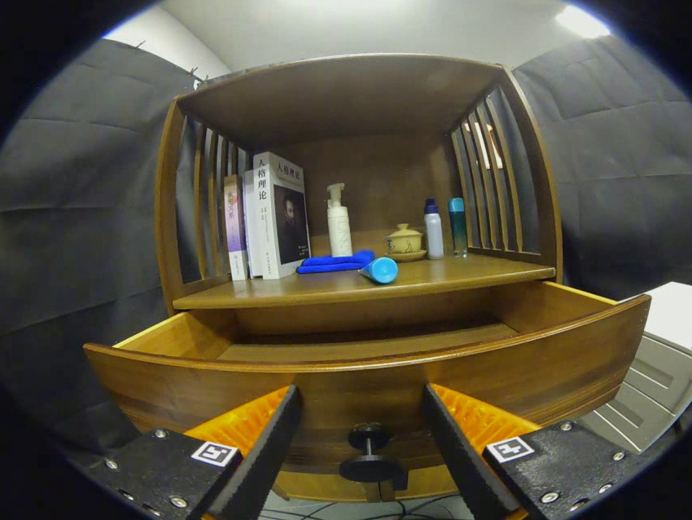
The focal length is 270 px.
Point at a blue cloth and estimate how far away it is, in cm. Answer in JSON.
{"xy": [352, 262], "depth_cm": 49.5}
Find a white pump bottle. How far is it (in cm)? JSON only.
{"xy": [337, 211], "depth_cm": 53.1}
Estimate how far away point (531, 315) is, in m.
0.325
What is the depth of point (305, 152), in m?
0.611
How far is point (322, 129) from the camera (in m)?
0.535
